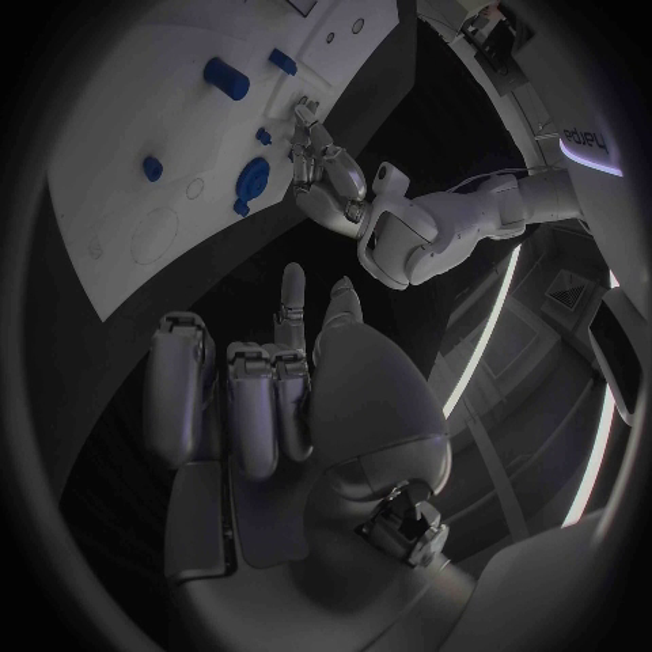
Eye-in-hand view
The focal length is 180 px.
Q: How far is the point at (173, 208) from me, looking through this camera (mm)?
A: 143 mm
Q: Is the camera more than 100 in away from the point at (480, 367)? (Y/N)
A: N
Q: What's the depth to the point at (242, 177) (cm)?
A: 20.8 cm
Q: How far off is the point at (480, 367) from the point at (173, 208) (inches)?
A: 99.8 in
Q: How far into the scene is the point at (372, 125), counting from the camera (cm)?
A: 48.1 cm
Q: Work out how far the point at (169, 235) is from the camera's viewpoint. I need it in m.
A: 0.162 m
